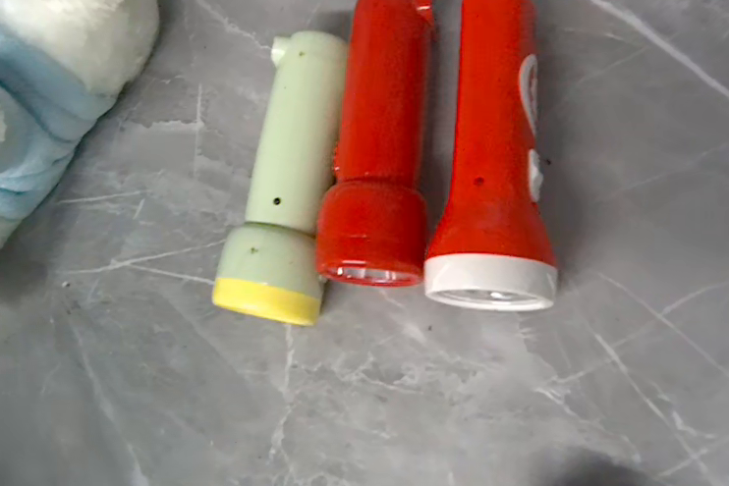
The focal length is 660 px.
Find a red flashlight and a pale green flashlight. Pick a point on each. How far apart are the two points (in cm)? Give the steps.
Red flashlight: at (369, 243), depth: about 25.2 cm
Pale green flashlight: at (264, 275), depth: about 26.6 cm
Offset across the image: about 4.4 cm
Depth offset = 26.6 - 25.2 = 1.4 cm
Distance = sqrt(offset across the image^2 + depth offset^2) = sqrt(4.4^2 + 1.4^2) = 4.6 cm
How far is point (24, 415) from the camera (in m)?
0.356
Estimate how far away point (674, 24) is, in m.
0.264
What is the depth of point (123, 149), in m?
0.376
